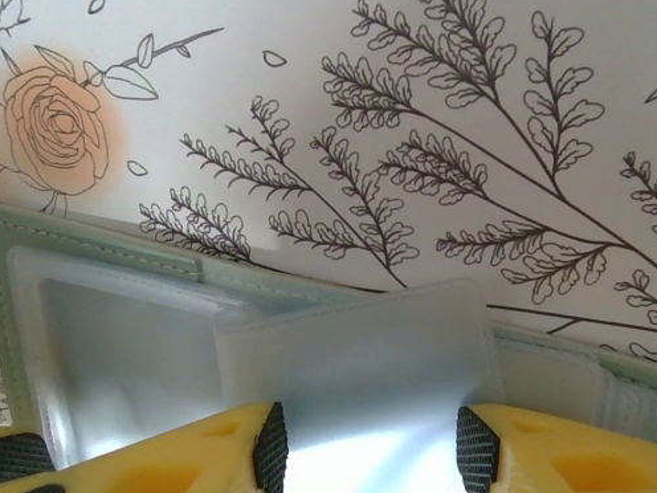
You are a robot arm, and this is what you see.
The gripper is lined up with the card holder located at 77,240 once it moves 6.5 cm to the left and 2.2 cm up.
Only counting the approach direction, the card holder located at 77,240 is forward of the fingertip plane by 3.1 cm.
